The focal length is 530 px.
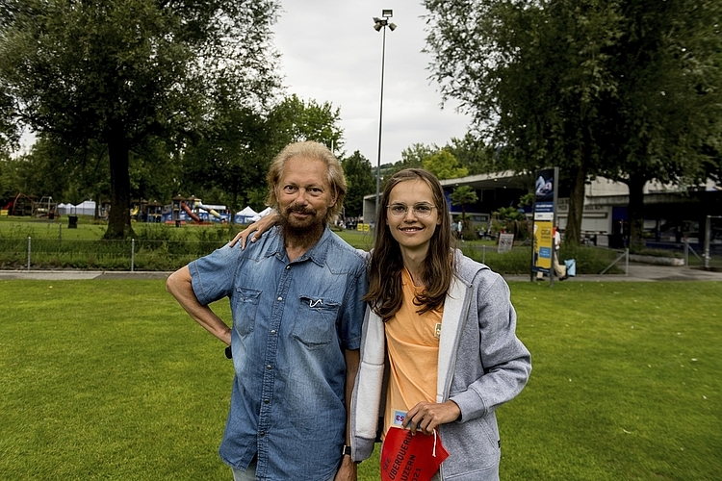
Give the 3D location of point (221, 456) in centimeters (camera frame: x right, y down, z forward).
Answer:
(-60, 93, 226)

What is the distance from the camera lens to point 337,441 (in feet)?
7.32

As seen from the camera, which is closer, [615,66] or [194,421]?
[194,421]

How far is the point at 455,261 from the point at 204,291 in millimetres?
1144

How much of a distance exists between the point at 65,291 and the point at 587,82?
17.3m

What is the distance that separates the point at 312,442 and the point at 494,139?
75.1 feet

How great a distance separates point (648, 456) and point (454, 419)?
356 centimetres

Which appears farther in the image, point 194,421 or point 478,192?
point 478,192

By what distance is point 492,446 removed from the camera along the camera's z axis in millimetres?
2002

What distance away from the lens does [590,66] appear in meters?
17.6

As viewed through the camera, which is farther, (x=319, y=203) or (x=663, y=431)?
(x=663, y=431)

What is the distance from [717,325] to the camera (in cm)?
1065

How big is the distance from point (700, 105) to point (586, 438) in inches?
716

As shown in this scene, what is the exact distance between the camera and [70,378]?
6.05 meters

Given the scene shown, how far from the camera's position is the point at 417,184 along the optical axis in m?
2.17

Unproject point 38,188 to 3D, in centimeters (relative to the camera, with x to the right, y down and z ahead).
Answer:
(-4059, -659, 6644)

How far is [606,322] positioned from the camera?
34.7 feet

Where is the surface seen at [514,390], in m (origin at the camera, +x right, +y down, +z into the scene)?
(0.57, 0.56, 1.96)

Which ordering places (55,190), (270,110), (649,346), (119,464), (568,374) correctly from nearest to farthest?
(119,464) < (568,374) < (649,346) < (270,110) < (55,190)

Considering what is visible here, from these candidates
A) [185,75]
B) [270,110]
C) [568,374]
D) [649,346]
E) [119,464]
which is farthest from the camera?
[270,110]

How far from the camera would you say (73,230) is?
35.6 meters

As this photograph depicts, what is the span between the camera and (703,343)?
8898 mm

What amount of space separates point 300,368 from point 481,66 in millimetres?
22292
